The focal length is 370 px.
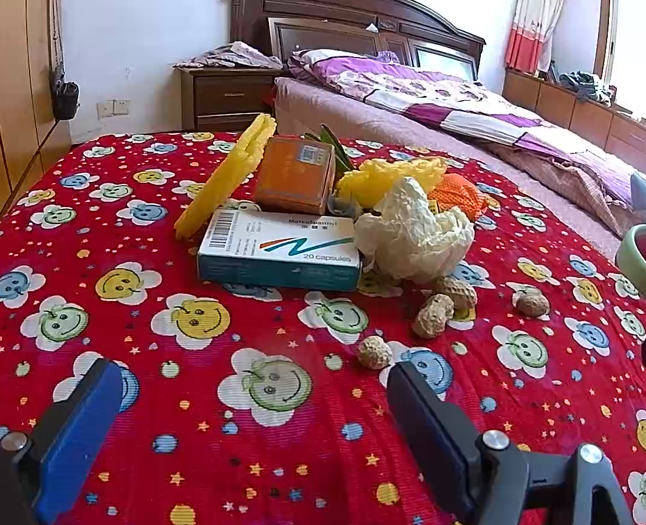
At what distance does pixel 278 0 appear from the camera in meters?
1.713

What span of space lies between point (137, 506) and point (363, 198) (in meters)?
0.205

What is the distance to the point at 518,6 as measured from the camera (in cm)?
251.0

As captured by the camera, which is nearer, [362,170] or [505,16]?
[362,170]

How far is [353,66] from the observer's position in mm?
1647

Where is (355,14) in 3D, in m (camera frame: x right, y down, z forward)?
(0.270, -1.534, 1.965)

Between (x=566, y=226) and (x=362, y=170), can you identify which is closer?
(x=362, y=170)

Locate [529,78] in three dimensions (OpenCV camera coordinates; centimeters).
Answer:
(197.2, -163.3, 274.1)

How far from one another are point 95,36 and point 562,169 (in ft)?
6.669

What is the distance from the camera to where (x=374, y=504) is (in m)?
0.112

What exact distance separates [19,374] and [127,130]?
6.570 feet

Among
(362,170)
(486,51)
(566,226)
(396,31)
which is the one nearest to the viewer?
(362,170)

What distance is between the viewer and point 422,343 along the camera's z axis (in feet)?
0.610

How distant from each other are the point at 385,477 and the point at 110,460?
0.102 meters

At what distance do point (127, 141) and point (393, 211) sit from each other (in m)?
0.352

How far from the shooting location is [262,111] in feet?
5.666

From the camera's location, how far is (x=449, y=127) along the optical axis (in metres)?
1.126

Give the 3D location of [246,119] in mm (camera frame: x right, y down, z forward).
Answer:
(-358, -702, 1710)

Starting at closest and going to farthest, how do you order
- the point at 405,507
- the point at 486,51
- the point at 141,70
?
1. the point at 405,507
2. the point at 141,70
3. the point at 486,51

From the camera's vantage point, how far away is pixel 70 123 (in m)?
1.544

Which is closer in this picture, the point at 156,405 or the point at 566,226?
the point at 156,405

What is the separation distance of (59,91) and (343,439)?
64.46 inches

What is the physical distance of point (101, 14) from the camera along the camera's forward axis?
1.319 metres
